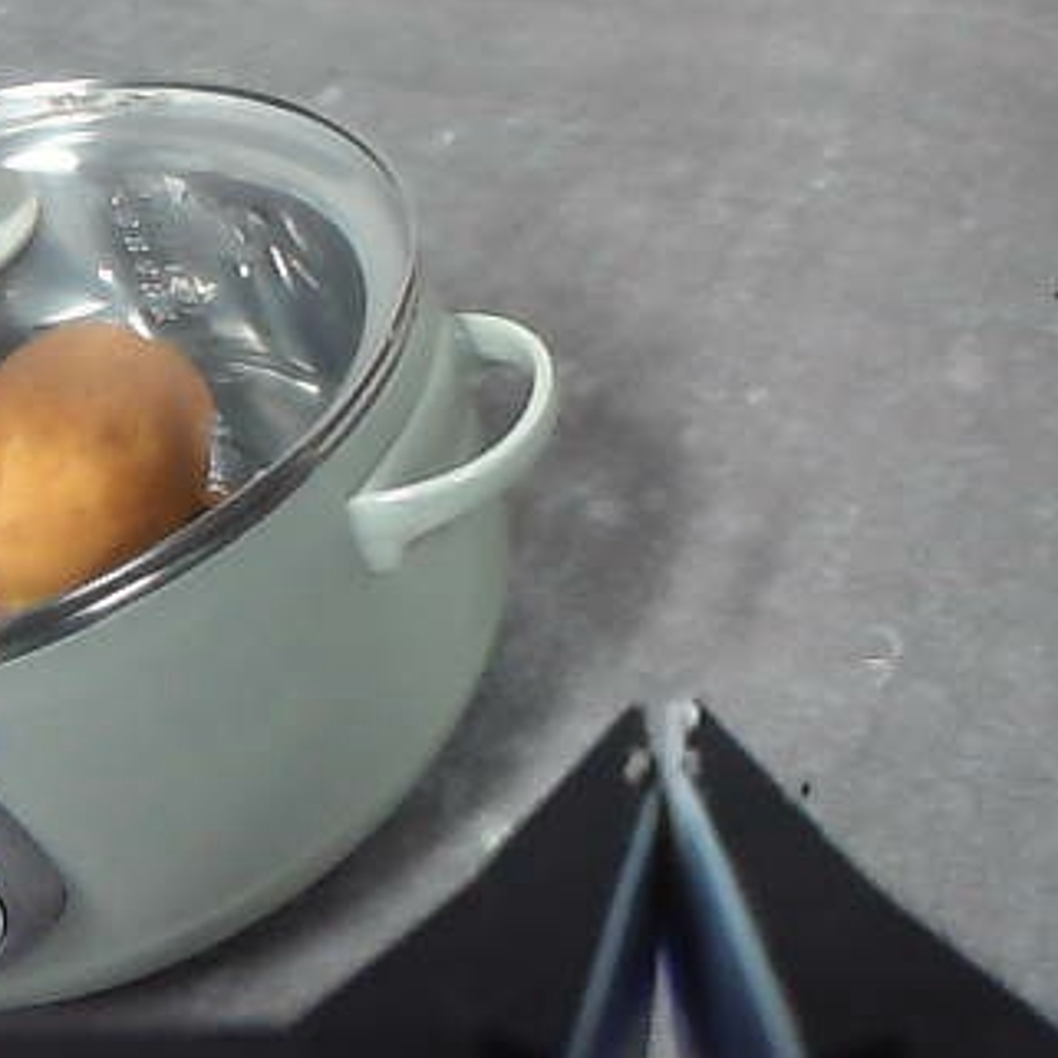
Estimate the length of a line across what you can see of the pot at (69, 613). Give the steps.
True span ≈ 24.7 cm
Edge pixels: (69, 84), (69, 993)
Apparent span = 993 - 84 = 909 px
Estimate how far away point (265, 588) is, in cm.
32.2
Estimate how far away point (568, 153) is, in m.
0.67
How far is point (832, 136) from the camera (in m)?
0.66
